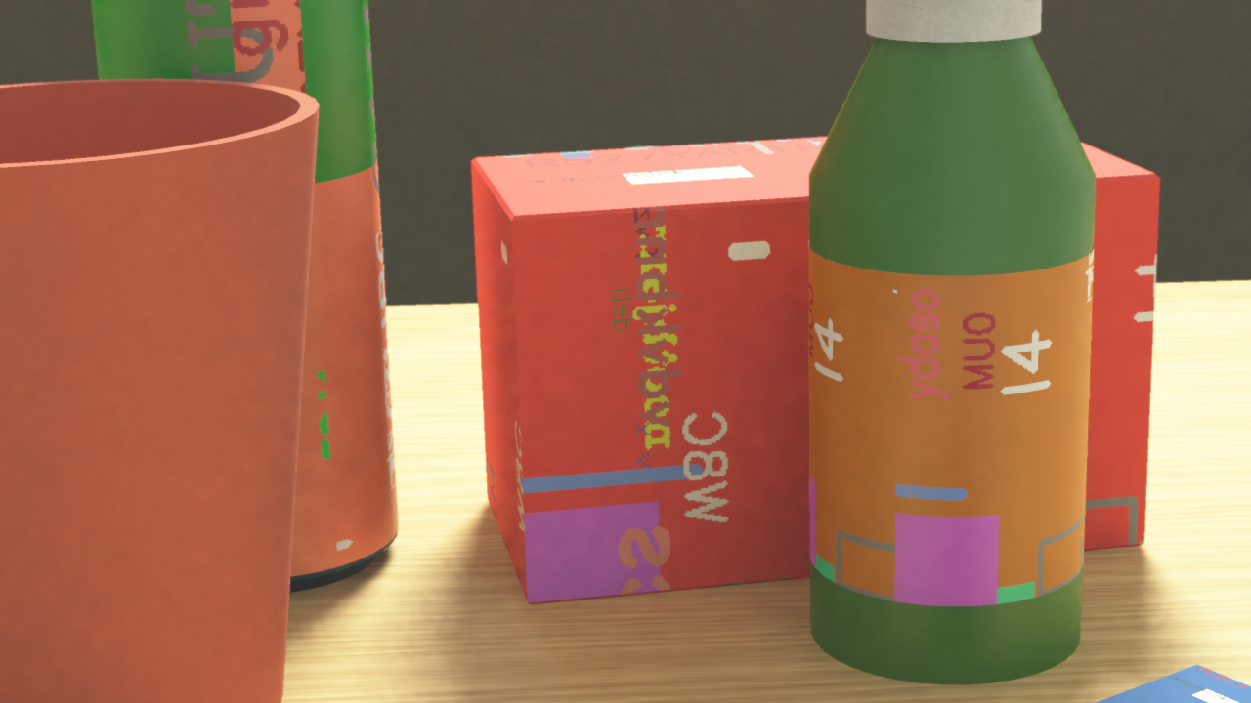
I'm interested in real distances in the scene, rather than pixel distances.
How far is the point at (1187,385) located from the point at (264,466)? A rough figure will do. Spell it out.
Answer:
Twenty-nine centimetres.
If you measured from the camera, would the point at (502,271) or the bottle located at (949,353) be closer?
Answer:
The bottle located at (949,353).
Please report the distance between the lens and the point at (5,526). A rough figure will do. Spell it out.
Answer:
Thirty-three centimetres.
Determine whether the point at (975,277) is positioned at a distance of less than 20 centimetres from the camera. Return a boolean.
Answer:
False
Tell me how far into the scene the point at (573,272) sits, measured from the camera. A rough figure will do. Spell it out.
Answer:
Forty centimetres.
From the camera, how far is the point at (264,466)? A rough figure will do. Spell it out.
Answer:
Thirty-five centimetres.
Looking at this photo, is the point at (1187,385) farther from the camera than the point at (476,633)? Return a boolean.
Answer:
True
